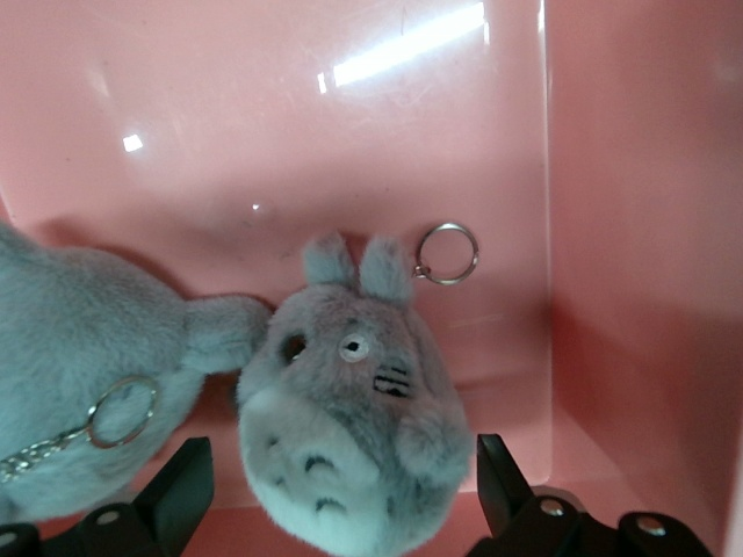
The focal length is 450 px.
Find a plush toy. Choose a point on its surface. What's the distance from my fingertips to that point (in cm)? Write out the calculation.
Where the fingertips would meet: at (344, 443), depth ≈ 16.4 cm
Plush toy: at (356, 440), depth ≈ 13.3 cm
Forward = object depth - fingertip depth = 13.3 - 16.4 = -3.1 cm
Right of the fingertips ≈ 0.6 cm
Down from the fingertips ≈ -1.2 cm
Straight-line distance = √(forward² + right² + down²) = √((-3.1)² + 0.6² + (-1.2)²) = 3.4 cm
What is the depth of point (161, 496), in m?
0.12
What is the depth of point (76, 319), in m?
0.14
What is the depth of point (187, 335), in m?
0.17
